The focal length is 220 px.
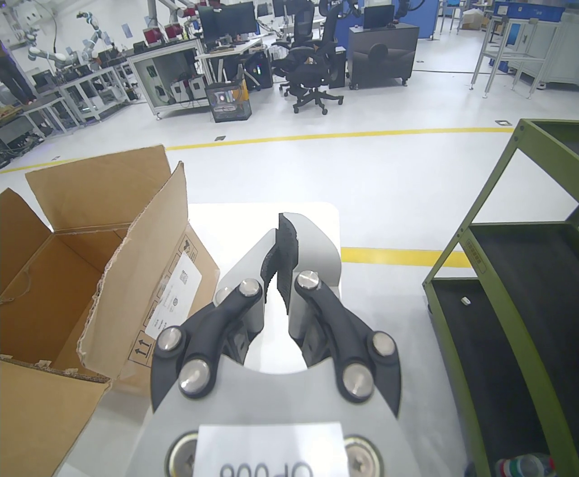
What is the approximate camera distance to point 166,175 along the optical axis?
0.336 metres

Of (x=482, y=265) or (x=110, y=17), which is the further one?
(x=110, y=17)

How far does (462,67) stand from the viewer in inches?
122.54

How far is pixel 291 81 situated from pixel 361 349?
10.233ft

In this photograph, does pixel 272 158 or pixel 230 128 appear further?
pixel 230 128

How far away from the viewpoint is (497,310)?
504 millimetres

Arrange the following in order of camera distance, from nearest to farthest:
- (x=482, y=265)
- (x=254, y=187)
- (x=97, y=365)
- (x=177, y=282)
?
(x=97, y=365)
(x=177, y=282)
(x=482, y=265)
(x=254, y=187)

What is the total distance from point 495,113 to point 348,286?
2683 mm

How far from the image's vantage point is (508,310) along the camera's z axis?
0.474 meters

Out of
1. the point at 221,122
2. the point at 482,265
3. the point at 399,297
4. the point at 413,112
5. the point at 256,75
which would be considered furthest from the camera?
the point at 256,75

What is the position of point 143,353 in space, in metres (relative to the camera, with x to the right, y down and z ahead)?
(-0.162, 0.146, 0.252)

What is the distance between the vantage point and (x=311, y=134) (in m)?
2.245

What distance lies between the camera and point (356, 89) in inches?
118.52

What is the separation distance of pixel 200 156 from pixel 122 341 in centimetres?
236.1

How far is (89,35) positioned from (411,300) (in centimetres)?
701.5

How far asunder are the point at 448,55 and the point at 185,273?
567.3 centimetres

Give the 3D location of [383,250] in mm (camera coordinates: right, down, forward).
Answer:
(580, 104, 1191)

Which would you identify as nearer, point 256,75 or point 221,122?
point 221,122

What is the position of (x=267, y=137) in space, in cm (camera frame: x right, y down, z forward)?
(-14.0, -101.9, 234.8)

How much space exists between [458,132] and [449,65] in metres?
2.531

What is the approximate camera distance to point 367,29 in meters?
2.624

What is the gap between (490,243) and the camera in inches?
23.00

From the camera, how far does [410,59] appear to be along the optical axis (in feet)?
8.744
